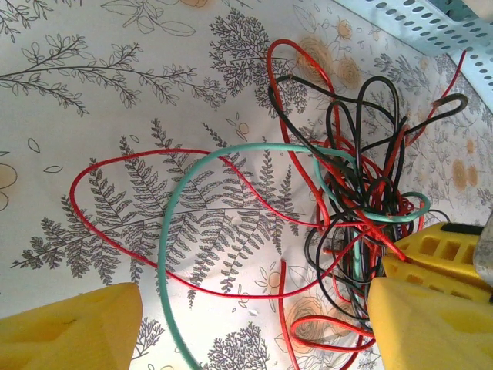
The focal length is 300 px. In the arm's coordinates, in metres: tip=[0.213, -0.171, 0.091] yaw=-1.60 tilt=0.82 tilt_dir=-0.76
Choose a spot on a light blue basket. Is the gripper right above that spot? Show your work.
Light blue basket: pixel (437, 27)
Where the gripper would land: (168, 267)
Offset right in the picture ≈ 0.236 m
Offset up in the picture ≈ 0.201 m
Picture right, in the arm's axes = (cos(yaw), sin(yaw)) = (cos(-1.60), sin(-1.60)) = (-0.029, -1.000)
Picture up, in the arm's axes = (-sin(yaw), cos(yaw)) = (1.000, -0.029)
Move = offset right * picture right + offset up * picture up = 0.236 * (-0.029, -1.000) + 0.201 * (1.000, -0.029) = (0.194, -0.242) m
New position = tip + move = (0.213, -0.171) + (0.194, -0.242) = (0.407, -0.413) m
Length of the move = sqrt(0.194^2 + (-0.242)^2) = 0.310 m
Lined up (within 0.02 m)? 0.310 >= 0.02, so no
